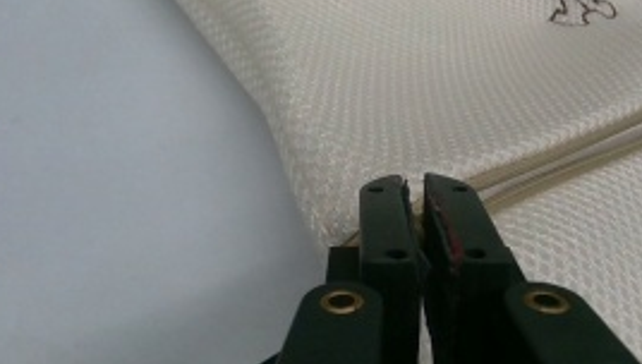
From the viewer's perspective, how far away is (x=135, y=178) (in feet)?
0.60

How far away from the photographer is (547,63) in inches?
8.89

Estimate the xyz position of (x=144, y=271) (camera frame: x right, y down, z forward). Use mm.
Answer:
(-54, 28, 164)

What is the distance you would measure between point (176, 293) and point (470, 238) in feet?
0.35

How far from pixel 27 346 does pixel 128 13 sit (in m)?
0.14

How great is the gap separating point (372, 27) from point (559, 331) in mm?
185

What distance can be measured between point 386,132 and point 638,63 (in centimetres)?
12.9

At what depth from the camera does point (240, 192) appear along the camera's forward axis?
0.18m

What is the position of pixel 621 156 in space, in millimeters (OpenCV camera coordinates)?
(120, -10, 198)

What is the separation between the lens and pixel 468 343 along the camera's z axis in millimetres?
78

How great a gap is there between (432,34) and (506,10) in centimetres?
4.9

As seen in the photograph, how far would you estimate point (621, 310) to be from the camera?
155mm

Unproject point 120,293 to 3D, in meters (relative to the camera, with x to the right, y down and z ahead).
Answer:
(-0.059, 0.033, 0.160)

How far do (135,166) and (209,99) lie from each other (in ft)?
0.13

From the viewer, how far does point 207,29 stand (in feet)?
0.68

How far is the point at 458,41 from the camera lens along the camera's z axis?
0.23 meters

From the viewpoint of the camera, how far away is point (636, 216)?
7.11 inches

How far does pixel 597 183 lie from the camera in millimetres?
188
